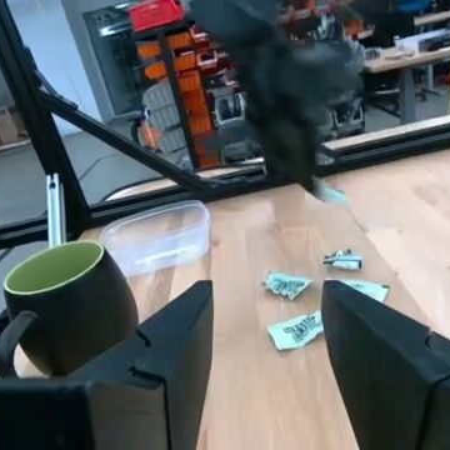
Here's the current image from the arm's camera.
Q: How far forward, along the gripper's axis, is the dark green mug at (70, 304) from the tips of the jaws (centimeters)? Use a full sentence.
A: To be level with the dark green mug at (70, 304), the gripper must still advance 17.6 centimeters.
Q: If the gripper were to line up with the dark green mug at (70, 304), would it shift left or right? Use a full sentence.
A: Relative to my fingers, the dark green mug at (70, 304) is on my left.
